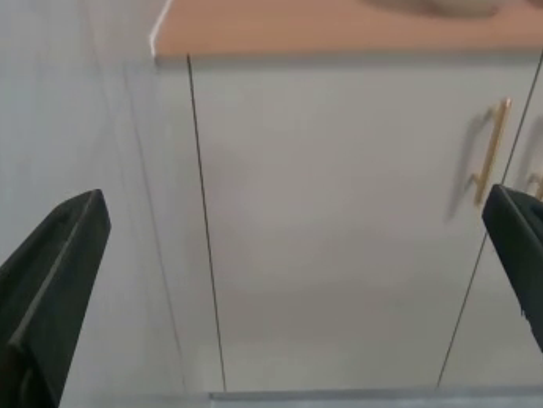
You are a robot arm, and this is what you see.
Operator: Identify whichever of the surface at 365,378 and the surface at 299,41 lies farther from the camera.
Robot: The surface at 365,378
Operator: Identify whichever of the surface at 200,96 and the surface at 214,330 lies farther from the camera.
Robot: The surface at 214,330
Operator: How much distance separates the camera from the surface at 367,95? No need to be exact.
Robot: 22 inches
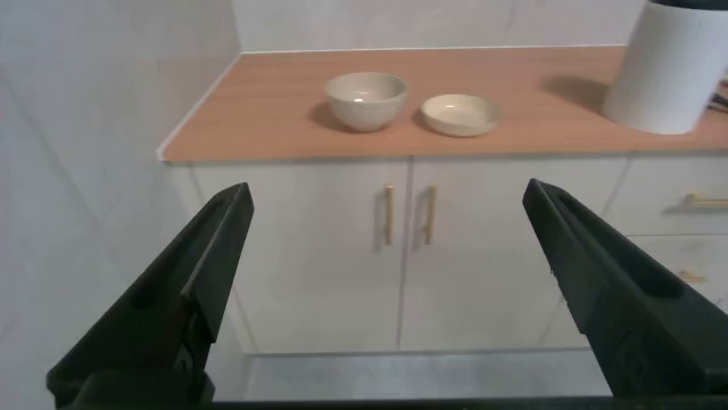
Operator: Identify whichever of the surface at 555,125 and the surface at 36,276 lies farther from the camera.
Robot: The surface at 555,125
Operator: Identify whichever of the surface at 587,92 and the surface at 26,297 lies farther from the camera.
Robot: The surface at 587,92
Operator: How much distance separates the camera from the surface at 18,267? No need to be exact.
Robot: 13 inches
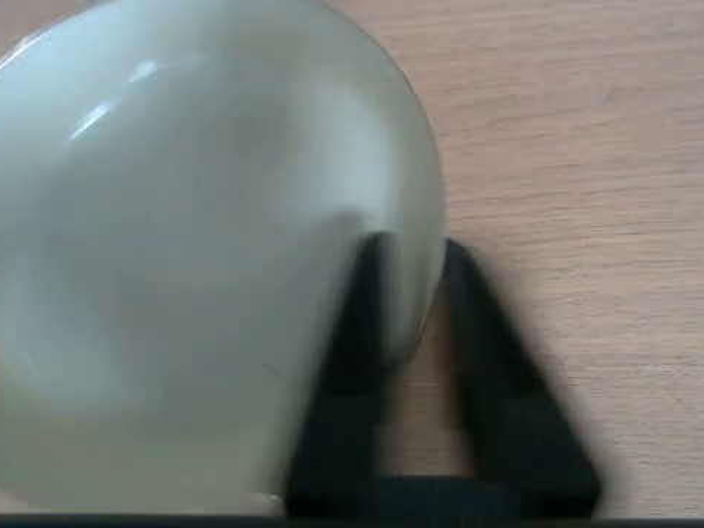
Operator: How much distance separates the camera from the small bowl at 160,250? No need to be exact.
Robot: 6 inches
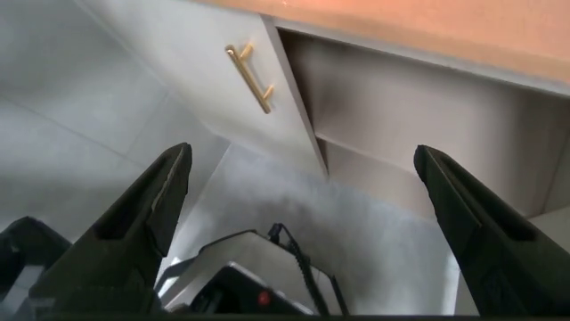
Operator: How much distance separates the camera from the surface at 544,147? No need to be exact.
Robot: 19 inches
